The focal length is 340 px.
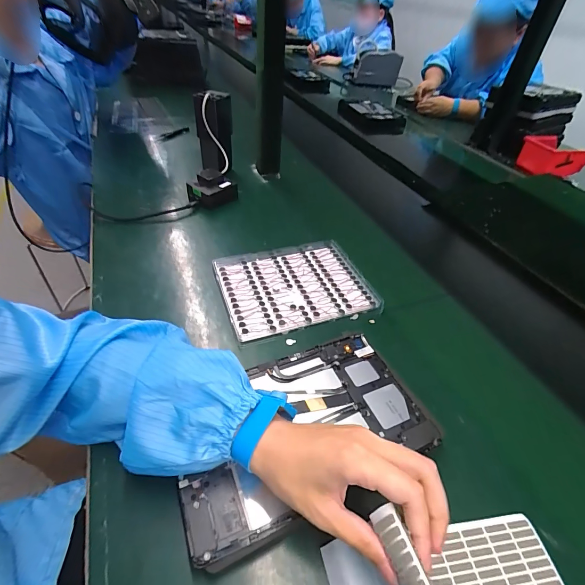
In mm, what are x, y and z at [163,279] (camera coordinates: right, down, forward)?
(-189, -19, 503)

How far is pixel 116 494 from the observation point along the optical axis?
30.4 cm

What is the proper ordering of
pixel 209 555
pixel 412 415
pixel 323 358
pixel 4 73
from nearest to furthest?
pixel 209 555 < pixel 412 415 < pixel 323 358 < pixel 4 73

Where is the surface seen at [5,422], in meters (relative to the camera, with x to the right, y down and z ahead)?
(-0.247, 0.111, 0.294)

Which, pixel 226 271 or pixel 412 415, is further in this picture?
pixel 226 271

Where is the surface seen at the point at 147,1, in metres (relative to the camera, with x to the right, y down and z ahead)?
(-0.311, -0.623, 0.732)

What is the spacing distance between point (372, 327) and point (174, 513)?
30.8cm

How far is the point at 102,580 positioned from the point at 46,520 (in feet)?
0.740

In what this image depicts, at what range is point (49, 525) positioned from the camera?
40.9cm

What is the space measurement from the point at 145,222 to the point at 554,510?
2.216ft

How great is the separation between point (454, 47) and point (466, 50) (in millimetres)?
55

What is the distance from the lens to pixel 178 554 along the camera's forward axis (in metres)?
0.279

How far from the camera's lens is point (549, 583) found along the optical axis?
0.276 meters

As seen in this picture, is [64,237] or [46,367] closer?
[46,367]

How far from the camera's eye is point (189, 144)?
0.898m

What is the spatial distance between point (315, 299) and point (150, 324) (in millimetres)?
222

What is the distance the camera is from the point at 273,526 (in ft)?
0.891

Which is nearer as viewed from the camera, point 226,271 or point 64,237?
point 226,271

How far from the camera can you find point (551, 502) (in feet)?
1.062

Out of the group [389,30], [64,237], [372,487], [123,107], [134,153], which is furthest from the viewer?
[389,30]

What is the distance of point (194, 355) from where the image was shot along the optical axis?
11.82 inches

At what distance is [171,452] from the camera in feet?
0.896

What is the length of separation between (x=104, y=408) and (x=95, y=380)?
2.7cm
